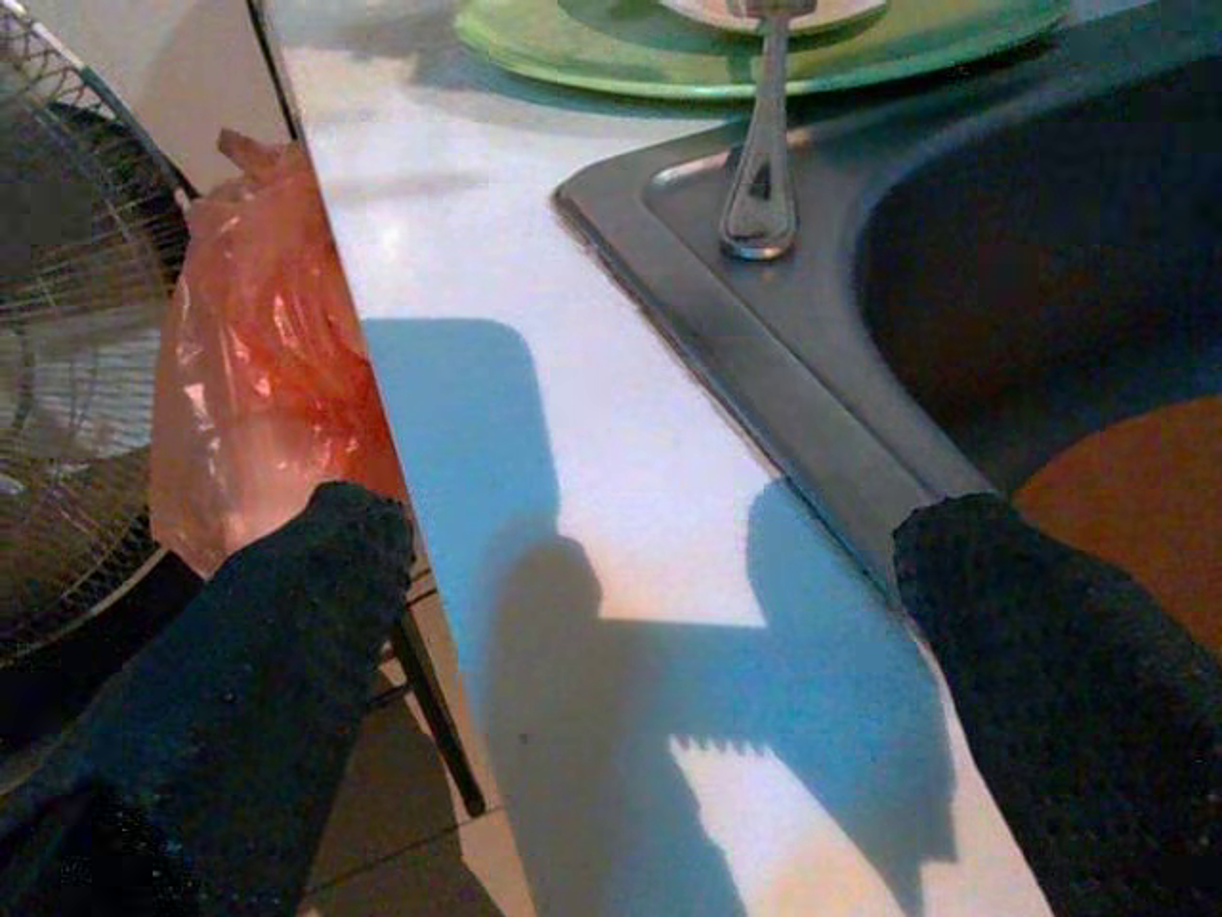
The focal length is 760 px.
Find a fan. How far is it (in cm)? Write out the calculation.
Pixel: (90, 214)
Edge pixels: (93, 75), (93, 616)
Size in pixels = 616 - 75 = 541 px
Physical size ≈ 36.4 cm
Depth = focal length × physical size / size in pixels = 760 × 36.4 / 541 = 51.1 cm
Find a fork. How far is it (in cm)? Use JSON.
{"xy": [760, 211], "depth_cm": 21.0}
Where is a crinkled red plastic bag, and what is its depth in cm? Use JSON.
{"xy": [264, 409], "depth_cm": 45.4}
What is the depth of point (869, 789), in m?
0.11
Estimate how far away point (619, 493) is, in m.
0.15
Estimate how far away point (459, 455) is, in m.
0.17
